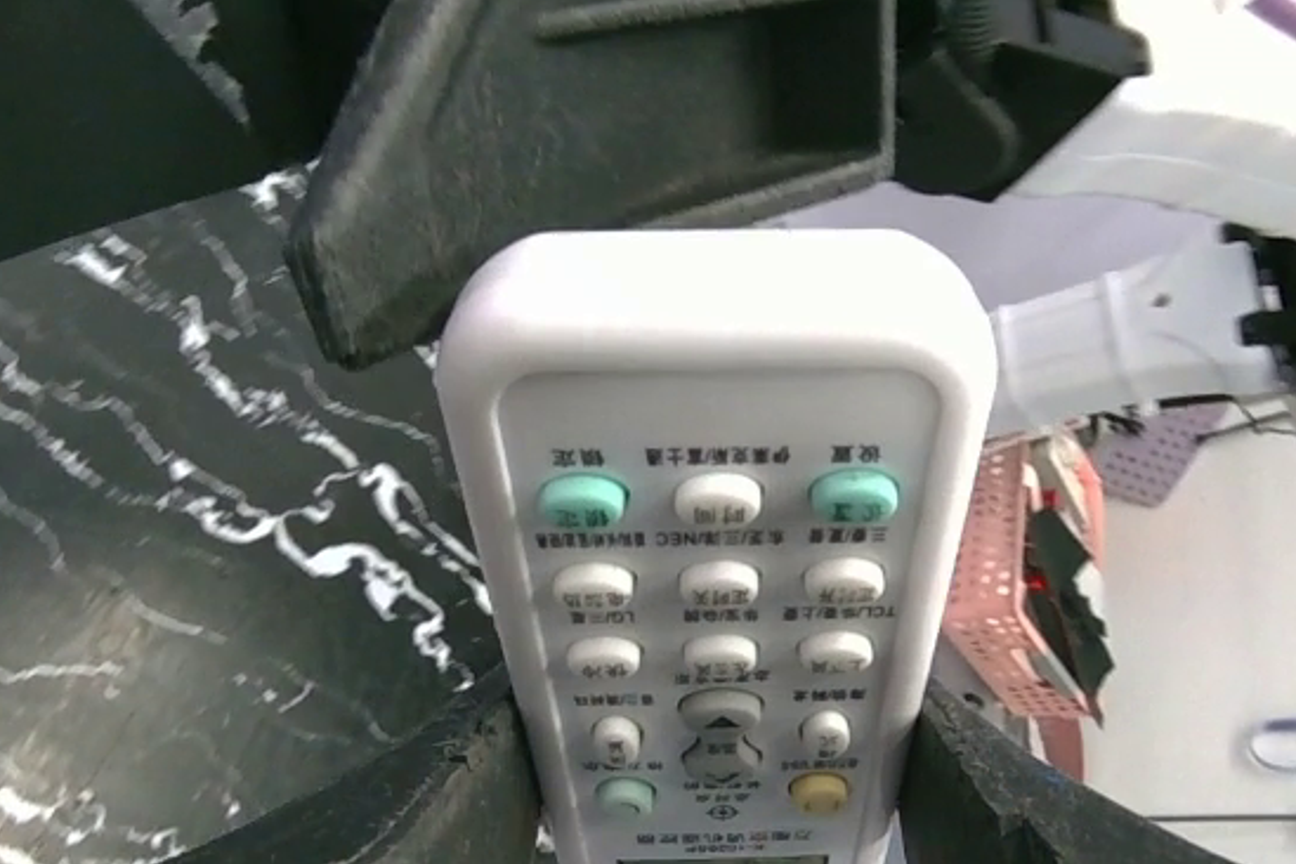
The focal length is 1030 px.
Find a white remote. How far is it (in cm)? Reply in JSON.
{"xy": [714, 388], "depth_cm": 8.8}
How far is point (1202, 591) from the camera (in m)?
2.567
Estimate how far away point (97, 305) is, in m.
0.375
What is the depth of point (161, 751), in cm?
36.2
